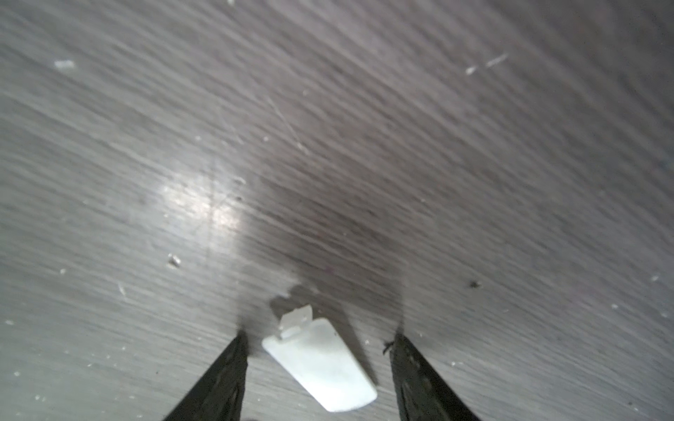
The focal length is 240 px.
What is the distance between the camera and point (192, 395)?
0.06 metres

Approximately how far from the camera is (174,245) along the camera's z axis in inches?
3.00

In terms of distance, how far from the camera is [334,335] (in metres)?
0.09

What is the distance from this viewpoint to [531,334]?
0.307 feet

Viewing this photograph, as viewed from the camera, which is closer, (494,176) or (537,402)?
(494,176)

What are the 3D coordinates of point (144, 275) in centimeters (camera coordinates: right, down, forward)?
(-6.1, 2.0, 8.1)

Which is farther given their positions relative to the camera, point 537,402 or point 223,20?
point 537,402

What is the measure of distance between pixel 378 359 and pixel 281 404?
0.05 m

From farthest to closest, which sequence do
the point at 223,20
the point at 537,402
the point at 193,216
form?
1. the point at 537,402
2. the point at 193,216
3. the point at 223,20

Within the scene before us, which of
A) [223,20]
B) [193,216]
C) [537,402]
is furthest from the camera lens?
[537,402]

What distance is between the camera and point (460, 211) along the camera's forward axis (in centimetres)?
7.1

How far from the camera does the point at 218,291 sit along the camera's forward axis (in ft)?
0.28

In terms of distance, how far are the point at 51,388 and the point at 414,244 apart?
173mm

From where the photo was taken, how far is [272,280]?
0.08m

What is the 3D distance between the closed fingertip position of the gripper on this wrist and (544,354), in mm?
95

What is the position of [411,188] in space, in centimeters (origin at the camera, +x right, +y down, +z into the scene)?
(2.6, -0.7, 6.8)

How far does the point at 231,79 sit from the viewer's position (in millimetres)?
57

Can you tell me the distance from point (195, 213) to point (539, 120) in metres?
0.10

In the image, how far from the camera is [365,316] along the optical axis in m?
0.09

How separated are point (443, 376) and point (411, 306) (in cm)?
4.5

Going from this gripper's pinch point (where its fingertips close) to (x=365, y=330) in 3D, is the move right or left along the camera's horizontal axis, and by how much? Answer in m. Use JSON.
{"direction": "right", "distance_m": 0.018}

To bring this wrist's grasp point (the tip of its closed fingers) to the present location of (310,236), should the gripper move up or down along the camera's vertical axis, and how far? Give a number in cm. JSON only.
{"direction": "up", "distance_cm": 4.4}

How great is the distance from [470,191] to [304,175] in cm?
4.9

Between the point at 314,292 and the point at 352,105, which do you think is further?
the point at 314,292

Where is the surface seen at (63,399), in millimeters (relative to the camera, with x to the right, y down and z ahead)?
(-124, 84, 113)

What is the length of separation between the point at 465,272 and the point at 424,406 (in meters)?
0.04

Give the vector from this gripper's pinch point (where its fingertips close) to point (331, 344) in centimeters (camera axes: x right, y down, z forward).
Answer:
(0.5, -0.3, -0.3)
